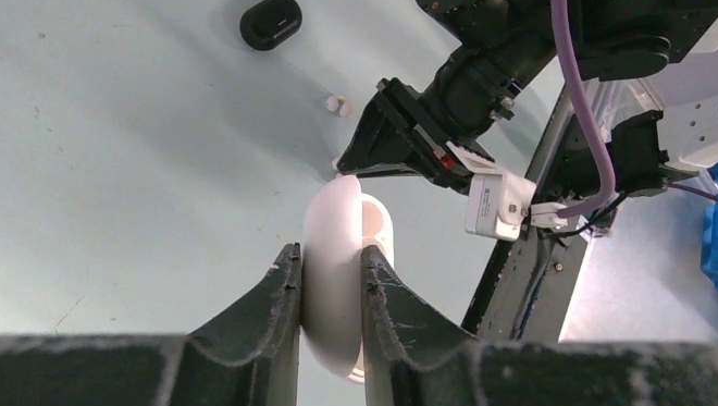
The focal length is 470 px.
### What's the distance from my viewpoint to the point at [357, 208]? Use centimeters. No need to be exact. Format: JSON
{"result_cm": 14}

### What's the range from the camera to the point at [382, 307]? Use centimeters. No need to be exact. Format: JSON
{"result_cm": 9}

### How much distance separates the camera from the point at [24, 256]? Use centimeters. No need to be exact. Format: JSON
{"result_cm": 30}

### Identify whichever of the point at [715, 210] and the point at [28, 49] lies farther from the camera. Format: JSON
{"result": "point at [715, 210]"}

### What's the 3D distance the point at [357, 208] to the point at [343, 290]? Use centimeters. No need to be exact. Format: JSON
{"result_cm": 3}

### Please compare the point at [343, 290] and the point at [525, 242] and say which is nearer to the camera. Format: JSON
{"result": "point at [343, 290]"}

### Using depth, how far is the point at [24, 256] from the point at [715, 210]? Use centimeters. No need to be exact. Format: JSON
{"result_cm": 98}

